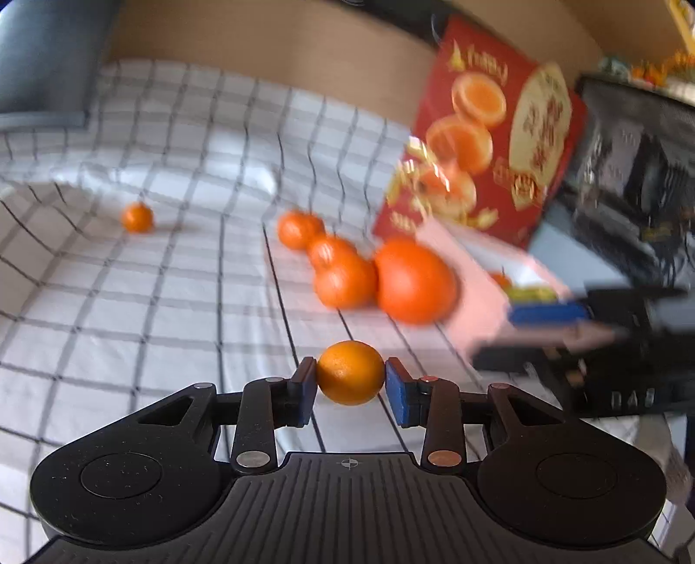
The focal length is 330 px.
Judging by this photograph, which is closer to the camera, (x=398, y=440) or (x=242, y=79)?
(x=398, y=440)

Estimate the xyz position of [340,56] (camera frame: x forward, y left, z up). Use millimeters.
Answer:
(358, 10, 309)

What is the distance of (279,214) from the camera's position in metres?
0.36

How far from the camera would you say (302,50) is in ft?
1.12

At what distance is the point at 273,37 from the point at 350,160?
0.21 meters

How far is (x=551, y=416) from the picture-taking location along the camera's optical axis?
0.228ft

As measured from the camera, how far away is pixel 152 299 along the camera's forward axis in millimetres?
196

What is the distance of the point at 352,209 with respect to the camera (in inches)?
17.03

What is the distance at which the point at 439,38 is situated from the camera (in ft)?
1.11

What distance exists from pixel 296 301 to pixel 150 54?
1.210 ft

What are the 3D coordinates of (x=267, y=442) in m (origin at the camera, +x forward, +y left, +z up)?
(0.066, 0.018, -0.035)

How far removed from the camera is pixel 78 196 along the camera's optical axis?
0.23 meters

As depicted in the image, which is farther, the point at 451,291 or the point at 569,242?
the point at 569,242

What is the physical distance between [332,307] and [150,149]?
27.8 centimetres

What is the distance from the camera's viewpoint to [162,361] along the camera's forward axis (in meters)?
0.16

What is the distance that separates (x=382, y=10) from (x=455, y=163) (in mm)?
243

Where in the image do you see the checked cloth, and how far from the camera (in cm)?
[174, 303], 20.2 cm

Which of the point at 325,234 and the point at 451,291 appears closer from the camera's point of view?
the point at 451,291

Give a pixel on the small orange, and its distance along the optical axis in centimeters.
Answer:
(351, 372), 12.8 centimeters
